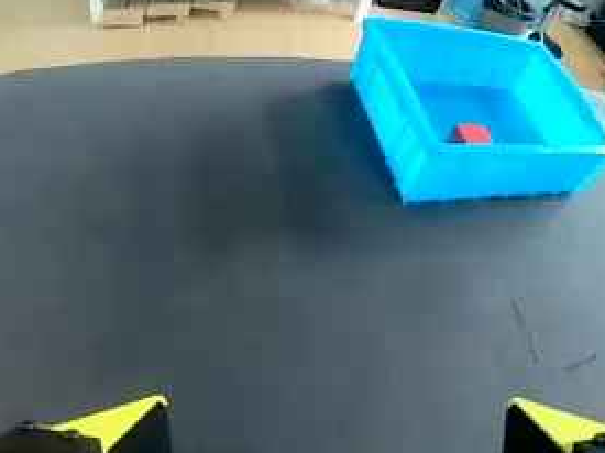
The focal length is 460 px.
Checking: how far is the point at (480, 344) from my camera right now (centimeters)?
30.6 cm.
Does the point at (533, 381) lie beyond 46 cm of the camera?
No.
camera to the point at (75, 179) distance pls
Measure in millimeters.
328 mm.
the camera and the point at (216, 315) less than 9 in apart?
No.
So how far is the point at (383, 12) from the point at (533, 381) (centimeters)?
195.8 cm.
